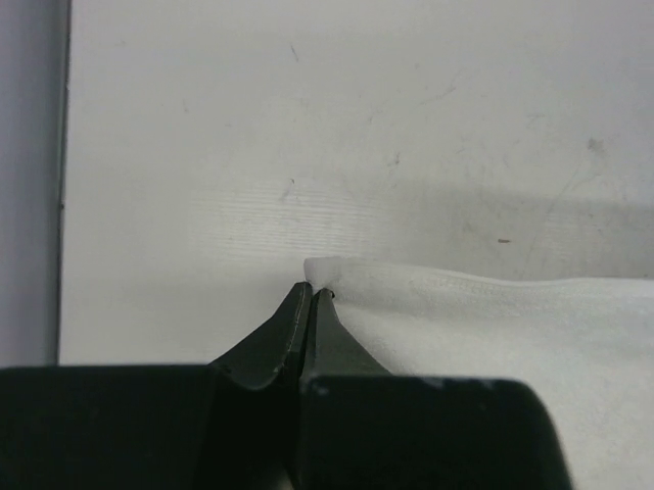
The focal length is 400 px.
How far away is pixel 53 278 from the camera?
13.18 inches

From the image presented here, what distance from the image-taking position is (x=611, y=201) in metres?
0.37

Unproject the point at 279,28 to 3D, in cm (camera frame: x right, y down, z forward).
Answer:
(-4.0, -19.4, 34.8)

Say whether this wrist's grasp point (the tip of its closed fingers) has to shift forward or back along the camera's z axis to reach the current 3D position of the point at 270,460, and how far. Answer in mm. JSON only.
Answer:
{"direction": "back", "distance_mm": 87}

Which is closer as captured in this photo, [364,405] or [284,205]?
[364,405]

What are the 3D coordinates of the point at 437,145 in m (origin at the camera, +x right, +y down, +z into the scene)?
(0.101, -0.093, 0.359)

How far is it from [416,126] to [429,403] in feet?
1.17

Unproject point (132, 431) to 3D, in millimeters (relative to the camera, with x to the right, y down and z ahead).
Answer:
(-15, 14, 30)

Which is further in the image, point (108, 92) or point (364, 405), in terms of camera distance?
point (108, 92)

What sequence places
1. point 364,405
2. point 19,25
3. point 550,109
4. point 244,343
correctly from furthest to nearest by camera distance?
point 550,109 > point 19,25 > point 244,343 > point 364,405

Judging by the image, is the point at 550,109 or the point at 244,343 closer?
the point at 244,343

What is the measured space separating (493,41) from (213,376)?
0.42 metres

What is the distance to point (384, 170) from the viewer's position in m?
0.35

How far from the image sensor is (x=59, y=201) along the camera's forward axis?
1.095 feet

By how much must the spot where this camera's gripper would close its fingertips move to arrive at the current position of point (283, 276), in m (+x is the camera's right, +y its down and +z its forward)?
(-0.031, 0.006, 0.199)

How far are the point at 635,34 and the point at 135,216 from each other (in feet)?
1.59

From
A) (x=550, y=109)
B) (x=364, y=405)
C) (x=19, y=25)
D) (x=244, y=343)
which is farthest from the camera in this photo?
(x=550, y=109)

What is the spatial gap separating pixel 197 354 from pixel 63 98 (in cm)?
24.4

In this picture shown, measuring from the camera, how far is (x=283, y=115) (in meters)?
0.35

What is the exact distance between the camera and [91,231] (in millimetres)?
335

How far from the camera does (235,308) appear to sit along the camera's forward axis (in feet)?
1.13

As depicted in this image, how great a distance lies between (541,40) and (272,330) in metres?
0.40

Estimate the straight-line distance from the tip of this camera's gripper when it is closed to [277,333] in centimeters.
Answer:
5.3

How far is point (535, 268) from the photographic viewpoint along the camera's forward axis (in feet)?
1.20

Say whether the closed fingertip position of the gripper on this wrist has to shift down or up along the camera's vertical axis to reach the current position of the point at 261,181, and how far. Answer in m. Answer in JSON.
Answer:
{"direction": "up", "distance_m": 0.076}

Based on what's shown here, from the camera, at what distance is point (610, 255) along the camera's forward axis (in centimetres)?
37.3

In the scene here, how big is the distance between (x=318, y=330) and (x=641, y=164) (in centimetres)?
42.0
